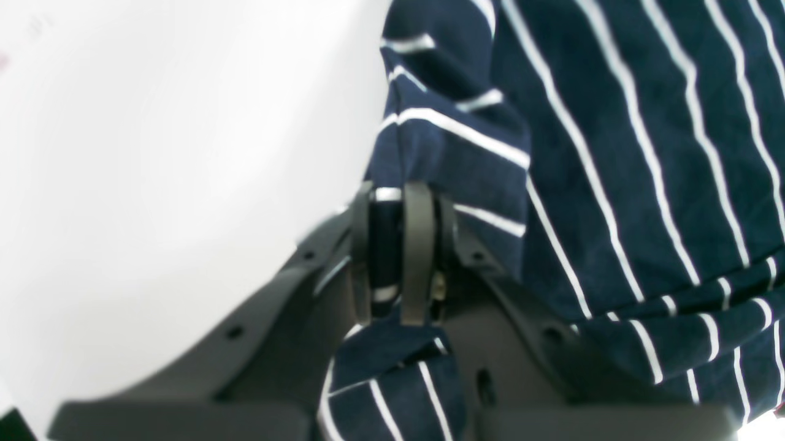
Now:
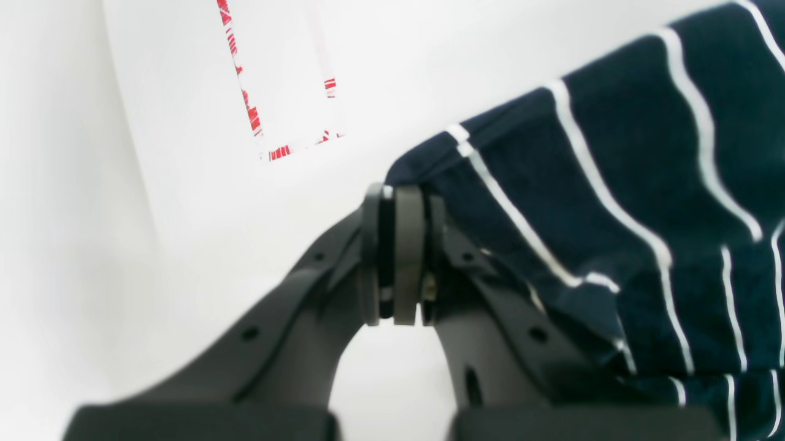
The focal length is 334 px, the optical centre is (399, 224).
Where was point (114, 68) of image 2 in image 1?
out of view
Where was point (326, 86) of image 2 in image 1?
out of view
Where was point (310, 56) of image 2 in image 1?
out of view
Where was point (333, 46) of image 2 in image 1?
out of view
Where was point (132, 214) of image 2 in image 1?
out of view
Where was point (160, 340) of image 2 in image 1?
out of view
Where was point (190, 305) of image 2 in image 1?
out of view
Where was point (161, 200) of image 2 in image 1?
out of view
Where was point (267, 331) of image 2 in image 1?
on the gripper
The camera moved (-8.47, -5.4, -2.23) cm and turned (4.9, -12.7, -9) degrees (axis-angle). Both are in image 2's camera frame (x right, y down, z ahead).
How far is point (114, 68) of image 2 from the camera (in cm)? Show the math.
Same point in image 1: out of view, so can't triangulate
Estimated depth ~ 33.4 cm
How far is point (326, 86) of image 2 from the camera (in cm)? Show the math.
Same point in image 1: out of view, so can't triangulate
Estimated depth ~ 24.8 cm
